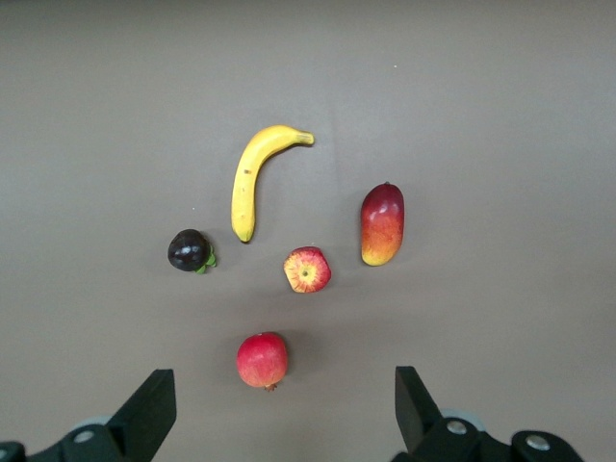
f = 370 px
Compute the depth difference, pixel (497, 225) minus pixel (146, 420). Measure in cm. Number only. 45
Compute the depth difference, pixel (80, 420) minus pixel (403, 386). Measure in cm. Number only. 47
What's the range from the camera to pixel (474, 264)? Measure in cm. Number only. 58
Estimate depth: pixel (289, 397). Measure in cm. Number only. 60
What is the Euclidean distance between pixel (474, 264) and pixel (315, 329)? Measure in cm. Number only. 27
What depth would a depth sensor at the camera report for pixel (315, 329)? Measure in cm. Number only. 59
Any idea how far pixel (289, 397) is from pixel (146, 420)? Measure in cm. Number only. 52
